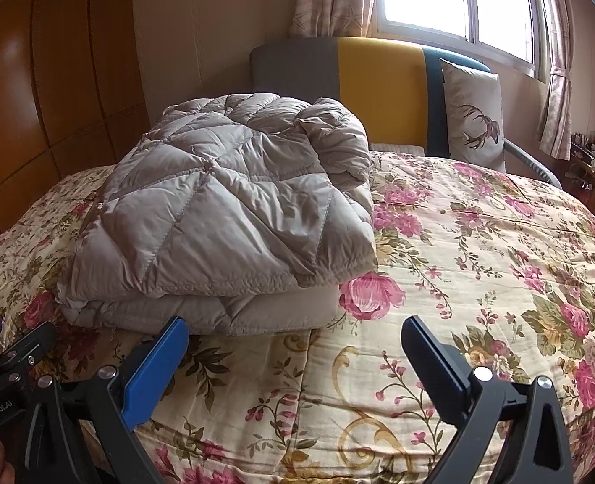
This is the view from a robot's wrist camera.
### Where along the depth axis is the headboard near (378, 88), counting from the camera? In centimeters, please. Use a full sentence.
From the look of it, the headboard near (378, 88) is 90.8 cm from the camera.

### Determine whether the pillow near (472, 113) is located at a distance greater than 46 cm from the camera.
yes

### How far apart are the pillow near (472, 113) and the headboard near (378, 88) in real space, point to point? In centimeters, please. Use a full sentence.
The straight-line distance between the pillow near (472, 113) and the headboard near (378, 88) is 41.8 cm.

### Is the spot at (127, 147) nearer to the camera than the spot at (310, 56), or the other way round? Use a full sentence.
Of the spot at (310, 56) and the spot at (127, 147), the lower depth value goes to the spot at (310, 56).

